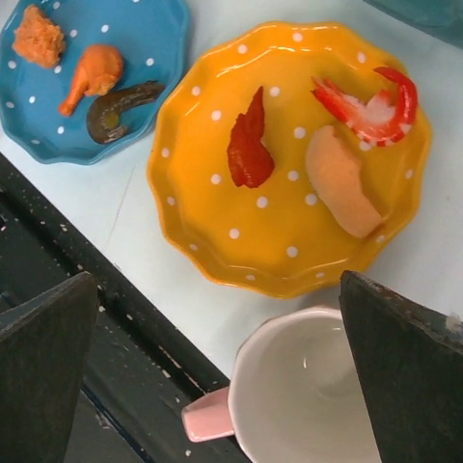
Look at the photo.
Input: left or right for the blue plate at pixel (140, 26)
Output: left
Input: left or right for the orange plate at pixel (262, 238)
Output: right
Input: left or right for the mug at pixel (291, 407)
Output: right
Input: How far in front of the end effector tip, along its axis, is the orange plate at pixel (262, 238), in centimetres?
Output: 10.3 cm
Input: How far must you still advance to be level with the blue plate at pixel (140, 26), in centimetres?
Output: 27.8 cm
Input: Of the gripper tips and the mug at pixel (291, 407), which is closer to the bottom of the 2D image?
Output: the mug at pixel (291, 407)
